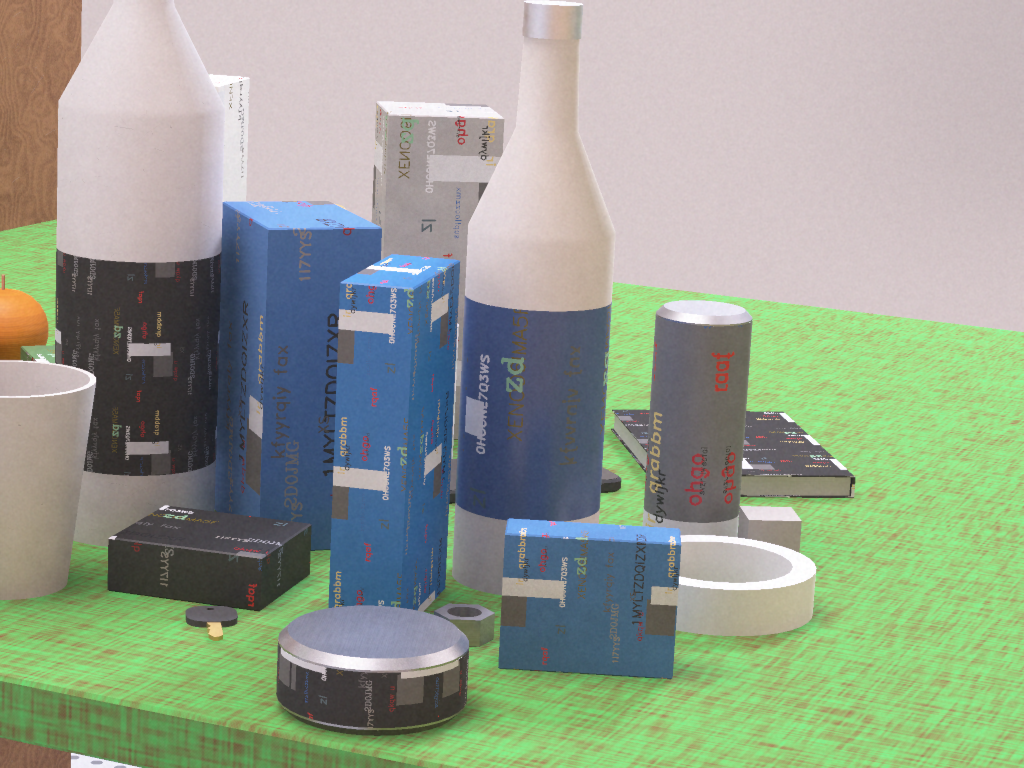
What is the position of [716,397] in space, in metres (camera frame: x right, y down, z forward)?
(0.111, 0.007, 1.420)

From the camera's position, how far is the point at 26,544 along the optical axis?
129.3 centimetres

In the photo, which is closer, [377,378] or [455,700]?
[455,700]

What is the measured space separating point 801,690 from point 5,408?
1.327 feet

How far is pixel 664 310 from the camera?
142.9 centimetres

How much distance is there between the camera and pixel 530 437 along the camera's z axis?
1329 millimetres

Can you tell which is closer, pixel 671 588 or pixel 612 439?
pixel 671 588

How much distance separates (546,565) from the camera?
122.0cm

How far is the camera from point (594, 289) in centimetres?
132.5

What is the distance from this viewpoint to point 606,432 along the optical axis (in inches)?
67.73

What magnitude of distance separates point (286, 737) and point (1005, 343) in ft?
3.602

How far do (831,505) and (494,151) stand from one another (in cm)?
30.7

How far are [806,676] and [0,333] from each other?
74.0 centimetres

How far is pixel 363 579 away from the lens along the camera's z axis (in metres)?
1.267

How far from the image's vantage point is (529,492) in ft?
4.381

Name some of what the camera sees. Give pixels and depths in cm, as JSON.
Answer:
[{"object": "key", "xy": [212, 619], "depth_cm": 127.4}, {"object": "nut", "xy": [470, 621], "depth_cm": 125.9}]

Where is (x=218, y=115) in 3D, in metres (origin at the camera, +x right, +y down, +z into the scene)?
(-0.155, -0.142, 1.382)

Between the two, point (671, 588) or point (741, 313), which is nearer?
point (671, 588)
